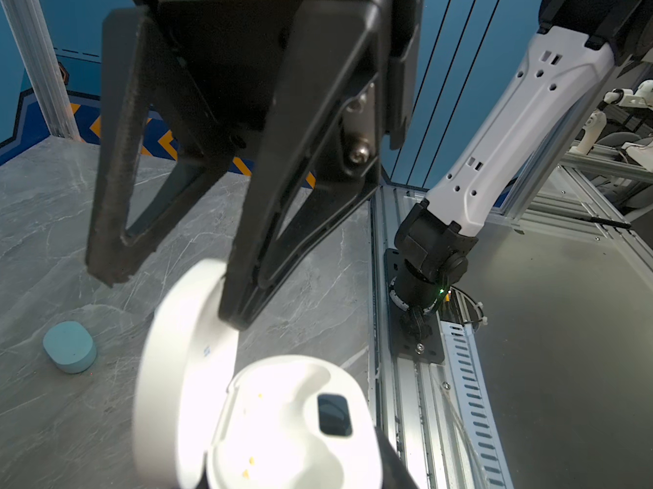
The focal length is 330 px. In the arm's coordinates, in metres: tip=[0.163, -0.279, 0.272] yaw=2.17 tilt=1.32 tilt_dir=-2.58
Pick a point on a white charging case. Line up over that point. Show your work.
White charging case: pixel (293, 459)
Spot straight below the gripper: (295, 444)
Gap right in the image ≈ -0.003 m
Gap up in the image ≈ -0.011 m
Image right, in the arm's axes = (cos(yaw), sin(yaw)) = (cos(2.17), sin(2.17)) = (-0.564, 0.826)
Image up, in the arm's axes = (-sin(yaw), cos(yaw)) = (-0.826, -0.564)
Move = gap right × image right + gap up × image up = -0.003 × (-0.564, 0.826) + (-0.011) × (-0.826, -0.564) = (0.011, 0.004) m
New position = tip + move = (0.163, -0.279) + (0.011, 0.004) = (0.174, -0.275) m
Length of the move = √(0.011² + 0.004²) = 0.012 m
Lined up before moving (within 0.02 m)? 0.012 < 0.02, so yes
